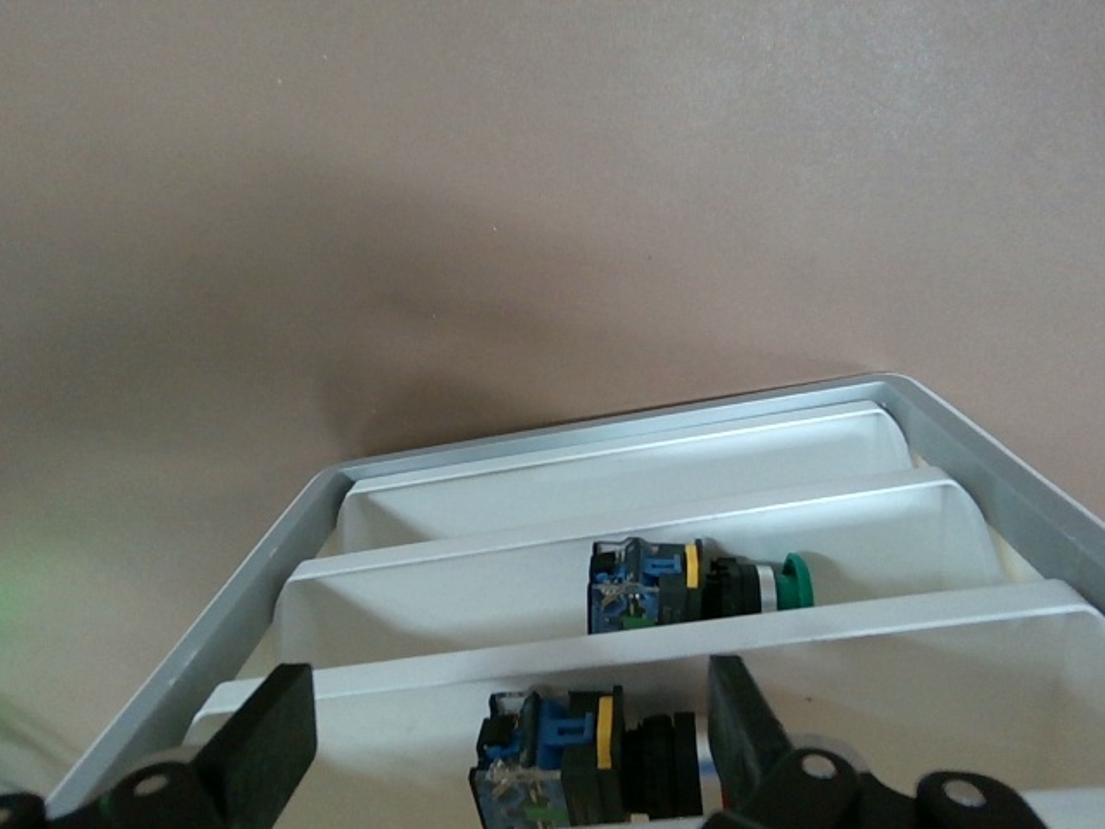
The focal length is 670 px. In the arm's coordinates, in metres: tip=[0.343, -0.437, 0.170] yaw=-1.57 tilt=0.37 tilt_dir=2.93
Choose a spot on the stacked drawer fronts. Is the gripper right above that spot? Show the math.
Stacked drawer fronts: pixel (624, 641)
Spot straight below the gripper: (562, 396)
Offset right in the picture ≈ 0.027 m
Offset up in the picture ≈ -0.011 m
Picture right, in the arm's axes = (cos(yaw), sin(yaw)) = (cos(-1.57), sin(-1.57)) = (0.001, -1.000)
Picture up, in the arm's axes = (-sin(yaw), cos(yaw)) = (1.000, 0.001)
Move = offset right × picture right + offset up × picture up = 0.027 × (0.001, -1.000) + (-0.011) × (1.000, 0.001) = (-0.011, -0.027) m
Target = tip + move = (0.343, -0.437) + (-0.011, -0.027) = (0.332, -0.464) m
Distance to move = √((-0.011)² + (-0.027)²) = 0.029 m
Lined up (within 0.02 m)? 0.029 ≥ 0.02, so no
